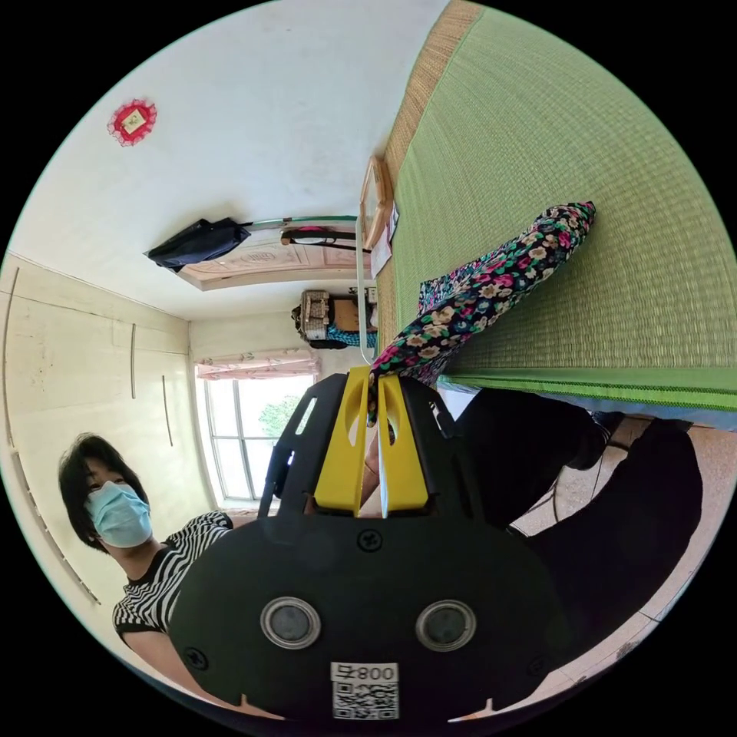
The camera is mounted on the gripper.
Can you see whether pixel (196,488) or pixel (346,470) is farther from the camera?
pixel (196,488)
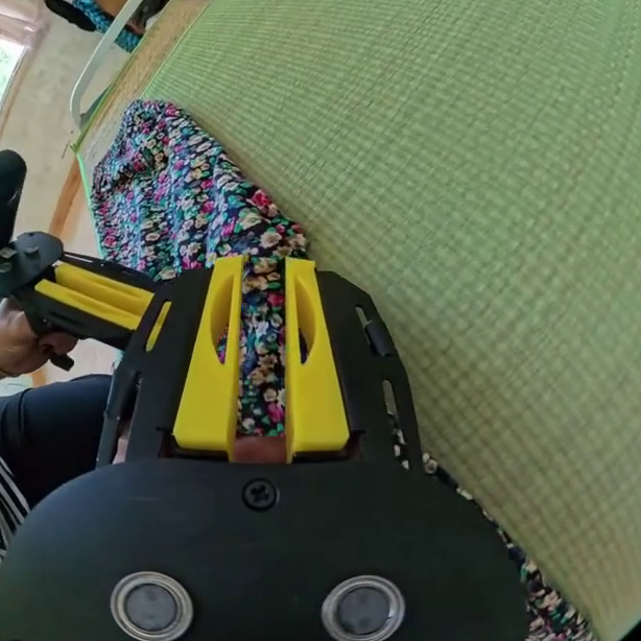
Can you see whether pixel (30,308) or pixel (73,459) is farther from the camera?
pixel (73,459)
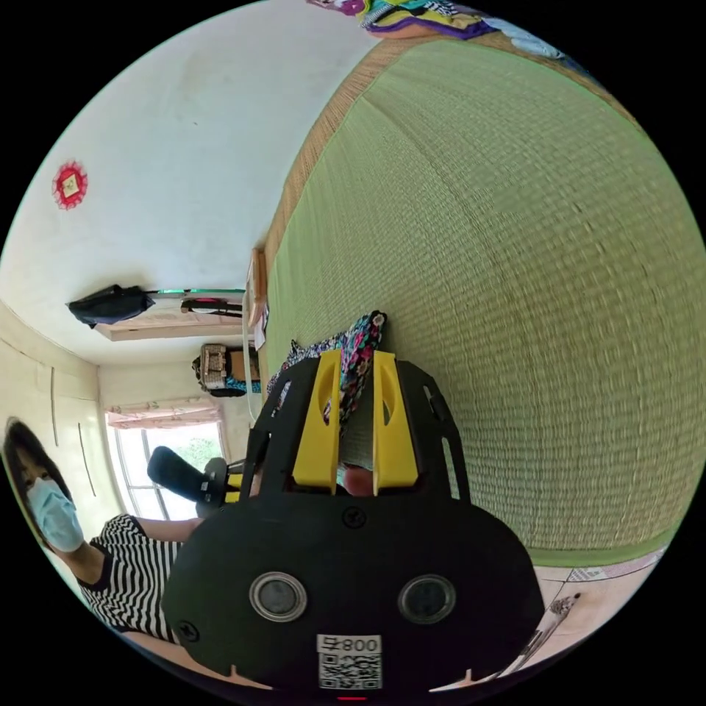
Can you see whether pixel (537,369) or pixel (230,201) is farther from the camera?
pixel (230,201)
